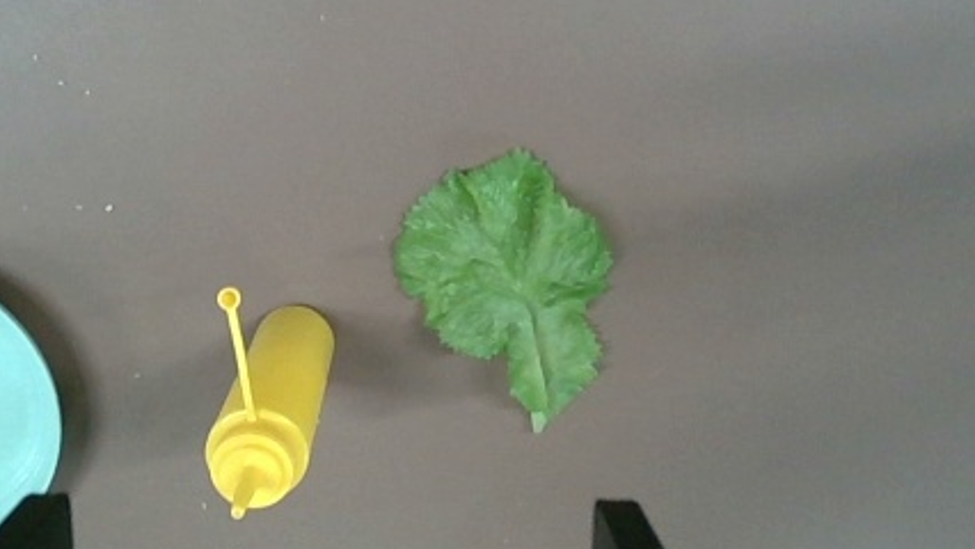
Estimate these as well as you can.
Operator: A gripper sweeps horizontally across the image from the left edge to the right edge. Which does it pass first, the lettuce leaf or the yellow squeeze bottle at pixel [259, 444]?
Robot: the yellow squeeze bottle
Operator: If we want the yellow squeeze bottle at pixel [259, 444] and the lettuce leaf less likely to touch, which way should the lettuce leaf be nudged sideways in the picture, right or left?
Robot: right
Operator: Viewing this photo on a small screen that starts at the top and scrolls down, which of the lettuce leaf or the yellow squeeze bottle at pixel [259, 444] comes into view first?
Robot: the lettuce leaf
